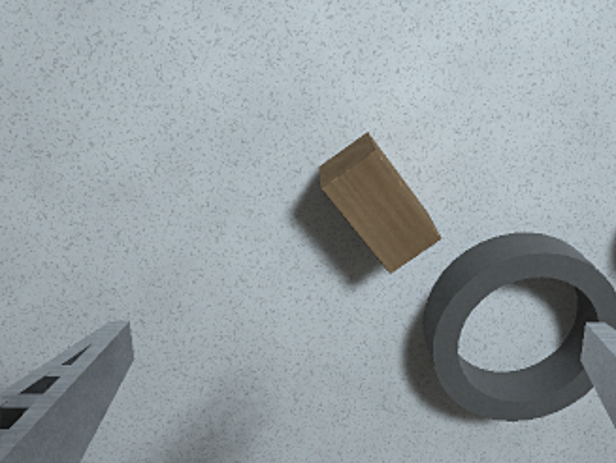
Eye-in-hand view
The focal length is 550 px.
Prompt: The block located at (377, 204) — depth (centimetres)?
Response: 24.1cm

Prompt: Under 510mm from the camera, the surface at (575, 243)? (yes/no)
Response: yes

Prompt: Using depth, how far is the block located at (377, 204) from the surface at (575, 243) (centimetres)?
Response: 12.5cm

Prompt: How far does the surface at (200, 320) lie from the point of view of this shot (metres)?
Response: 0.304m

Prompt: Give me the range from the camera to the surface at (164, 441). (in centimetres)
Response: 33.7cm

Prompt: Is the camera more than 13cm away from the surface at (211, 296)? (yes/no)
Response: yes

